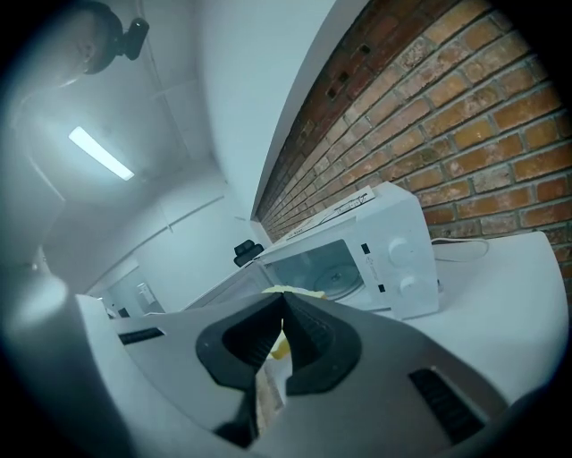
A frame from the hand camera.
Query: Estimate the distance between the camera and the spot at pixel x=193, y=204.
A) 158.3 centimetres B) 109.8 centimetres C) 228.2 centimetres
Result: C
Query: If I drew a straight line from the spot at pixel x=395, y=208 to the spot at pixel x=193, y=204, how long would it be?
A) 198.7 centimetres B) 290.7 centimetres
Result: B
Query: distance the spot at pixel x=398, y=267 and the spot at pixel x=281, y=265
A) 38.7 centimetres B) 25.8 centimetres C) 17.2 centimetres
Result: A
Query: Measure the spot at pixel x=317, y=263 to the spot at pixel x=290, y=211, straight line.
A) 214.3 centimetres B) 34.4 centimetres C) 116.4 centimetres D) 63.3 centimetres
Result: D
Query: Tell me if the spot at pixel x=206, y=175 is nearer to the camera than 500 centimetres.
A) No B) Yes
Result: B
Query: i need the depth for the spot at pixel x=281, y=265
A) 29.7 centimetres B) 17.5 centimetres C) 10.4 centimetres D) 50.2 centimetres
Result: D
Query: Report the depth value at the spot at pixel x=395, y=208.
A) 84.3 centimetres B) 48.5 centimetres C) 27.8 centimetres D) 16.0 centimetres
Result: D
